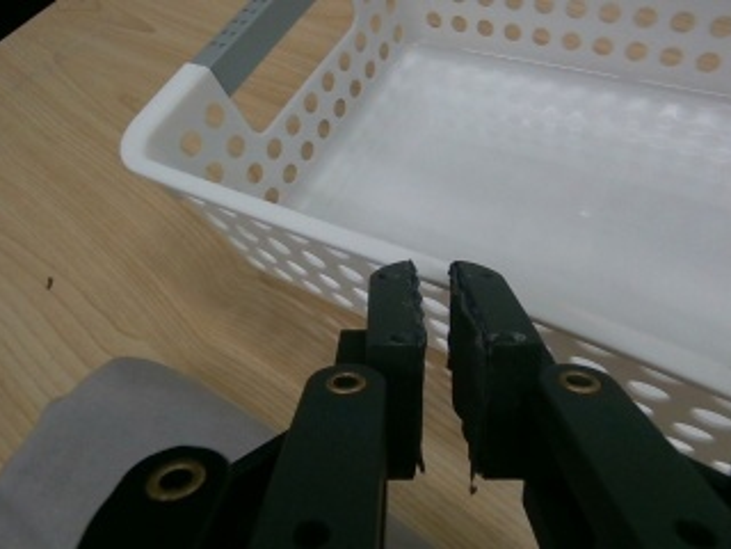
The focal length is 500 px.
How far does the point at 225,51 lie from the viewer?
0.177 m

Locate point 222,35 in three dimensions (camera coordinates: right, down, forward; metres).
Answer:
(-0.051, -0.086, 0.181)

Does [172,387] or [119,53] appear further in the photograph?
[119,53]

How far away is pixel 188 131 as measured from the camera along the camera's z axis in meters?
0.175

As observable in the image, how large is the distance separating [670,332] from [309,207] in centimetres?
14.6

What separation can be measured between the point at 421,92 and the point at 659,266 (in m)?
0.139

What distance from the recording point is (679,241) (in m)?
0.173

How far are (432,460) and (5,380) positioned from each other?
190 mm

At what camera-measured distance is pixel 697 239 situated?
0.562 ft

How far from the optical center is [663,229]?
176mm

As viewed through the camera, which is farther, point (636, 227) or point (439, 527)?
point (636, 227)

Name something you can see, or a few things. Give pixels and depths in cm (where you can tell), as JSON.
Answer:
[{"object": "grey handle bar", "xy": [252, 35], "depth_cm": 18.4}, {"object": "basket", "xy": [172, 161]}]

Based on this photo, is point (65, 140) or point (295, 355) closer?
point (295, 355)

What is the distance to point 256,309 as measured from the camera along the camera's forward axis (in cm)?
20.8

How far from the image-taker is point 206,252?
0.231 metres

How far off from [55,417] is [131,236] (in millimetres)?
99

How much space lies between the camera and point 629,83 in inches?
8.44

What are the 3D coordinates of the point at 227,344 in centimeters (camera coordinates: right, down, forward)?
(-5.5, 2.8, 20.3)
